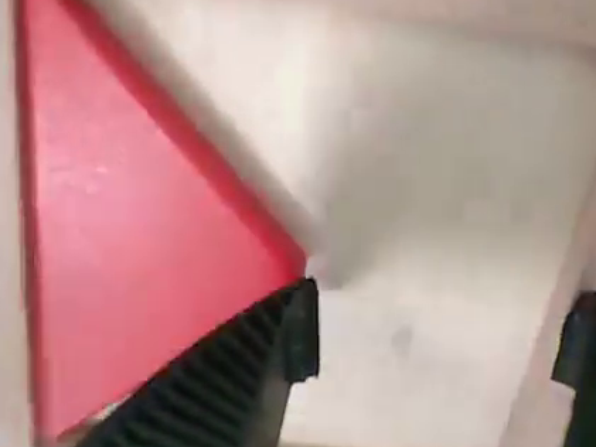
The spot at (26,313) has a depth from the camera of 0.133 m.
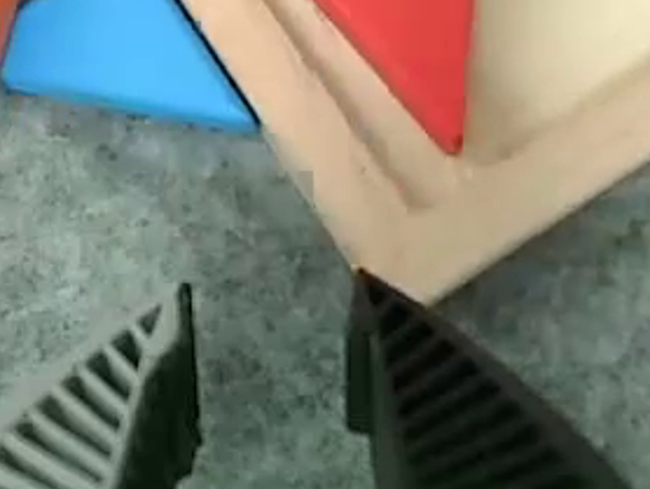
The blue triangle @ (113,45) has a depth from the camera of 0.148 m.
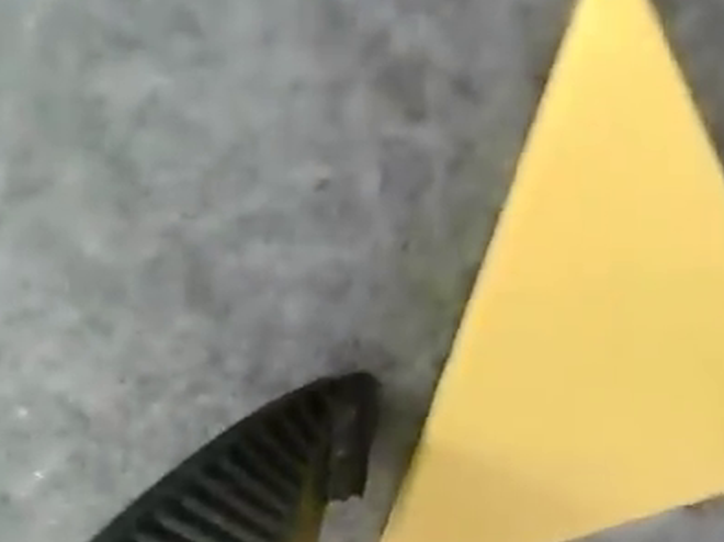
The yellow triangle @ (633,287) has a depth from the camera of 0.111 m.
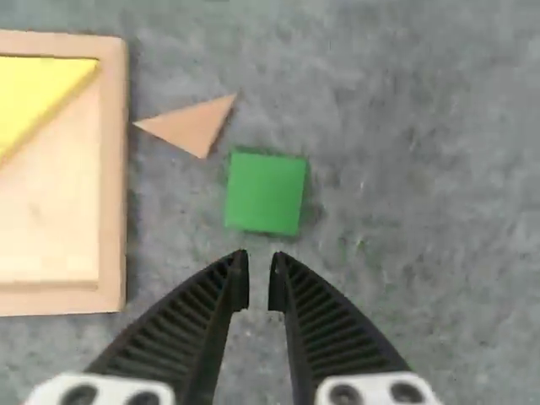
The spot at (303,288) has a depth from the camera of 0.110 m.
